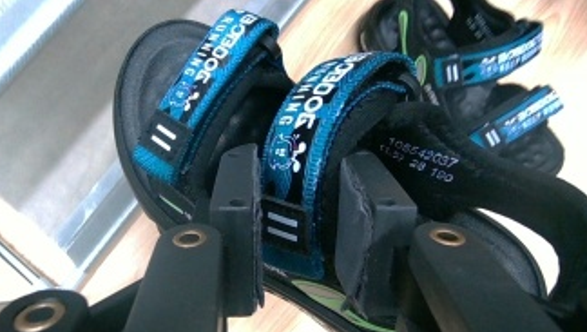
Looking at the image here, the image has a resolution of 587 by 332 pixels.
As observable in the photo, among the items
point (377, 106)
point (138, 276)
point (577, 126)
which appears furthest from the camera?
point (577, 126)

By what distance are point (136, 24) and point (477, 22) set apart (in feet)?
0.913

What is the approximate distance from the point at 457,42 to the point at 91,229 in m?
0.322

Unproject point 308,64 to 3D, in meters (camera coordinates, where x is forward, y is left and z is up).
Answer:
(0.346, -0.013, 0.087)

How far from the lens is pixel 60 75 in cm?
33.5

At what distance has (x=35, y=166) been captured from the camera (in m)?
0.317

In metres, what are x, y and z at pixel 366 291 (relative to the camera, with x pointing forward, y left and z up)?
(0.087, -0.016, -0.028)

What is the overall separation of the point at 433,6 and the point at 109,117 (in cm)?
28.2

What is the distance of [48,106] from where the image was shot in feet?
1.078

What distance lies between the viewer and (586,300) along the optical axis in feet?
0.218

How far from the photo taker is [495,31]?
0.288m

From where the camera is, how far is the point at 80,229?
0.305 metres

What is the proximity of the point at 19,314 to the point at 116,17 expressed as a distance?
351mm

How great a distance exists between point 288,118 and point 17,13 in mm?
115

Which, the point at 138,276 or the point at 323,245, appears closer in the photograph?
the point at 323,245

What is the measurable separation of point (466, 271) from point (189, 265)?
0.048 metres

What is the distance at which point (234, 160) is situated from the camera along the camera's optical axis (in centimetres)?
10.8

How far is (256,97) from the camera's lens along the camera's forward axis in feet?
0.477

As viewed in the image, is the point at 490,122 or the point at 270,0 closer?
the point at 490,122

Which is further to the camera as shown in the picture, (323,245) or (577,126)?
(577,126)

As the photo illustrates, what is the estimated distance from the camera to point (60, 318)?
0.187ft

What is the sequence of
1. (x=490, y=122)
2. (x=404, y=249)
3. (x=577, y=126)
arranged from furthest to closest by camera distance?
(x=577, y=126), (x=490, y=122), (x=404, y=249)

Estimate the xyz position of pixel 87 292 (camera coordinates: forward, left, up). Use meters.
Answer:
(0.295, 0.162, -0.100)
